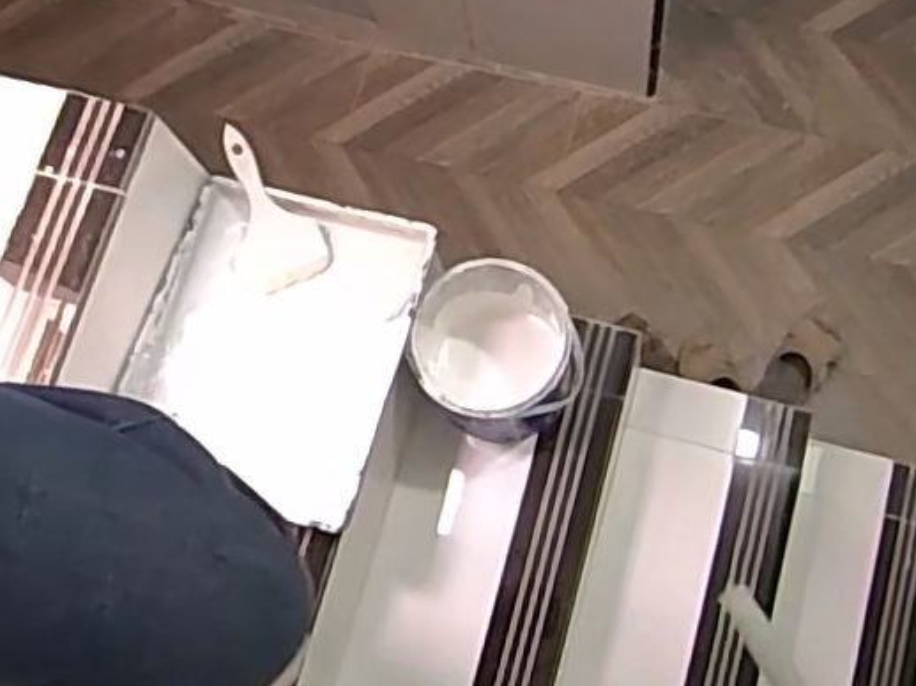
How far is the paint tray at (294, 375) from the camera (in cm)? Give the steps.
Opposite edges: (400, 218), (298, 527)
Real size ≈ 35.2 cm
Size in pixels = √((400 − 298)² + (527 − 218)²) = 325 px
Focal length ≈ 1020 px
Distance = focal length × real size / size in pixels = 1020 × 35.2 / 325 = 110.5 cm
